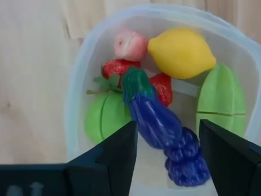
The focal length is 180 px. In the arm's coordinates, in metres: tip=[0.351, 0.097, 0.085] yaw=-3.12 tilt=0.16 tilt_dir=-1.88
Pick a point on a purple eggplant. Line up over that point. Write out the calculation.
Purple eggplant: at (157, 120)
Going straight down, the gripper lands at: (161, 112)
Error right in the image ≈ -0.003 m
Error up in the image ≈ -0.005 m
Image right, in the arm's axes = (cos(yaw), sin(yaw)) = (cos(-3.12), sin(-3.12)) = (-1.000, -0.022)
Image up, in the arm's axes = (-sin(yaw), cos(yaw)) = (0.022, -1.000)
Move = error right * image right + error up * image up = -0.003 * (-1.000, -0.022) + (-0.005) * (0.022, -1.000) = (0.003, 0.005) m
Goal = tip + move = (0.351, 0.097) + (0.003, 0.005) = (0.354, 0.102) m
Length of the move = sqrt(0.003^2 + 0.005^2) = 0.006 m
Lined up already (within 0.02 m)? 0.006 < 0.02, so yes
